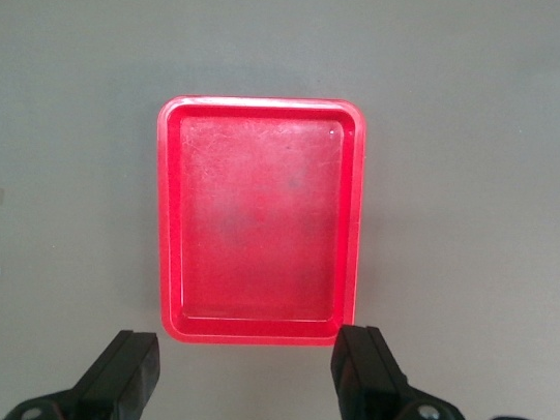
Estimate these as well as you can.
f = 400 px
Input: distance camera the spot at column 130, row 71
No need to be exact.
Output: ~52 centimetres
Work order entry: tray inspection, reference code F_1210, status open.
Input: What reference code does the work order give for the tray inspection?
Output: The reference code for the tray inspection is F_1210.
Input: Judging from the image, how far is the spot at column 130, row 71 from the red tray at column 263, row 106? No need to be exact.
Output: ~18 centimetres
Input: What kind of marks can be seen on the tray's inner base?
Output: Faint scuffs and small pale specks.
Input: Who is nearer to the camera, the spot at column 215, row 418 or the spot at column 147, row 60?
Output: the spot at column 147, row 60
Input: distance camera the red tray at column 263, row 106
No need to be exact.
Output: ~51 centimetres
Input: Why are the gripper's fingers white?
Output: They aren't white; they're black.
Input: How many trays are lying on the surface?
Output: Just one.
